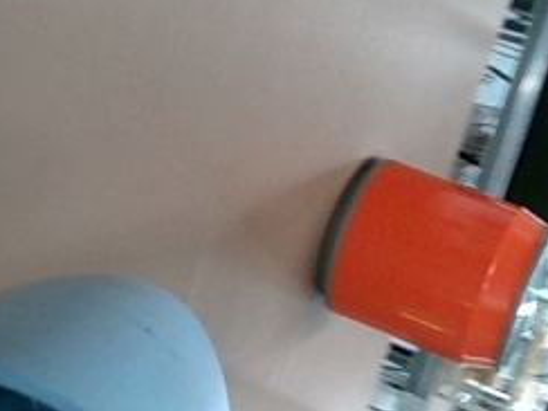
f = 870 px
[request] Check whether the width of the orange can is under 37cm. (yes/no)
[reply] Yes.
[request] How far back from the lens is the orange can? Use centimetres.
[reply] 85.2cm.
